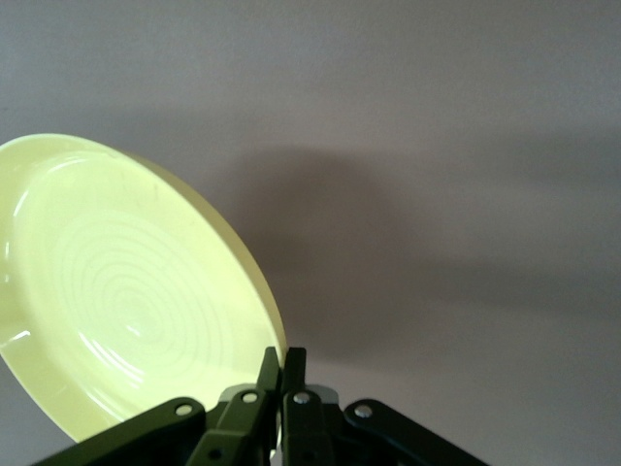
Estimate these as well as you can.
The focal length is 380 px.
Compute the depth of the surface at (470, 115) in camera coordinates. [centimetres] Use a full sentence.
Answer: The camera sees the surface at (470, 115) at a depth of 24.6 cm.
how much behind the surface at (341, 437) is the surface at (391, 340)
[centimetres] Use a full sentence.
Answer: Taking the surface at (341, 437) as the reference, the surface at (391, 340) is farther away by 21.3 cm.
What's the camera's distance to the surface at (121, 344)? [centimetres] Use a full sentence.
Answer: The depth of the surface at (121, 344) is 20.5 cm.
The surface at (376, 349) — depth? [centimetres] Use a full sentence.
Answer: The camera is separated from the surface at (376, 349) by 32.8 cm.
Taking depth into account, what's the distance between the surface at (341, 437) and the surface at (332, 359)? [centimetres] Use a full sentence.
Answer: The segment joining the surface at (341, 437) and the surface at (332, 359) has a length of 24.2 cm.
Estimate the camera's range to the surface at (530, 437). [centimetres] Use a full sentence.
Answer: The surface at (530, 437) has a depth from the camera of 32.4 cm.
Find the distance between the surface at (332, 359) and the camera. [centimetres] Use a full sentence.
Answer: Measured from the camera, the surface at (332, 359) is 34.4 cm away.
